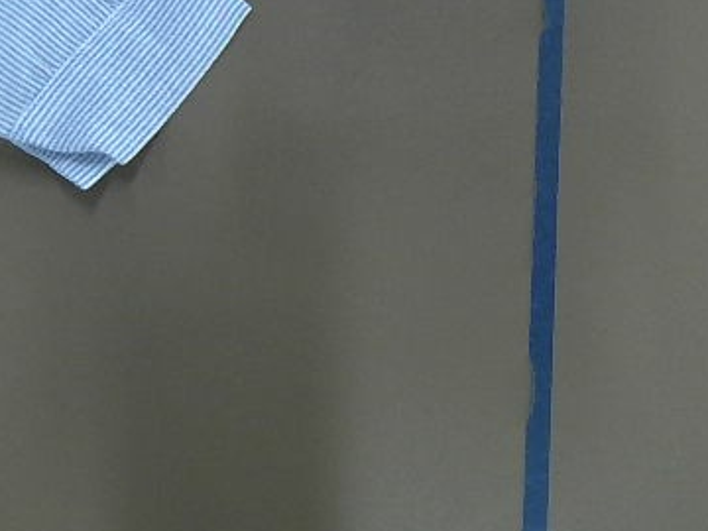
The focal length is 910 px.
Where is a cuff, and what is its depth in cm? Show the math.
Pixel: (138, 67)
Edges: (90, 38), (174, 109)
Apparent size = √((174 - 90)² + (109 - 38)²) = 110 px
Real size ≈ 4.5 cm
Depth = focal length × real size / apparent size = 910 × 4.5 / 110 = 37.2 cm
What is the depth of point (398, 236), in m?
0.371
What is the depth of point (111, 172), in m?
0.376
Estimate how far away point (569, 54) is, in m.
0.372
